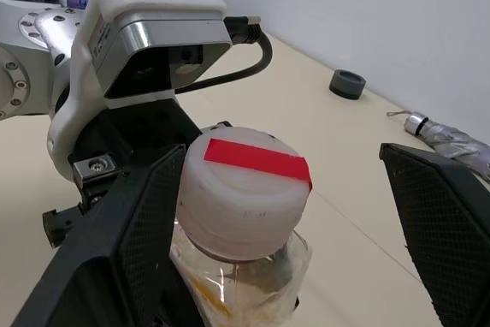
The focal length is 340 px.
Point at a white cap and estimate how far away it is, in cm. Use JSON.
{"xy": [239, 212], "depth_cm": 9.2}
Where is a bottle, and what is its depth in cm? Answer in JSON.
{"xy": [241, 258], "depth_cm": 10.2}
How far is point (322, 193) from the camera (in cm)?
37.4
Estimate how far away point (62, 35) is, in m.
0.18
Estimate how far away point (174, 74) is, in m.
0.13
